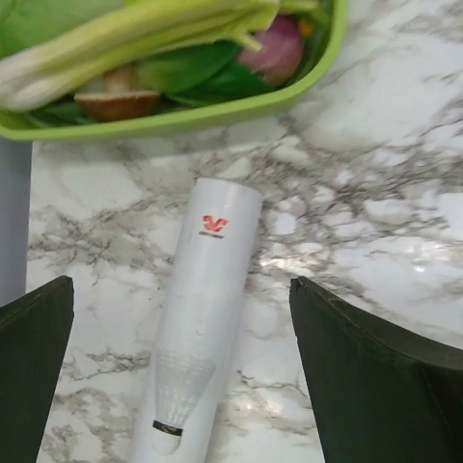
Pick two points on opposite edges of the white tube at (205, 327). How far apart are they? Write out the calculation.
Real span ≈ 6.6 cm
Edges: (161, 317), (236, 335)
Apparent span = sqrt((236 - 161)^2 + (335 - 317)^2) = 77 px
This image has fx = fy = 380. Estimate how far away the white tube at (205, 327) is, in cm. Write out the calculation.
Distance = focal length * real span / apparent span = 380 * 6.6 / 77 = 32.6 cm
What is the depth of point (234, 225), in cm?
31.2
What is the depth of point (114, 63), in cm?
31.1
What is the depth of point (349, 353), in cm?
9.2
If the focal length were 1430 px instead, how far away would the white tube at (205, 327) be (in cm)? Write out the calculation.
Distance = focal length * real span / apparent span = 1430 * 6.6 / 77 = 122.6 cm
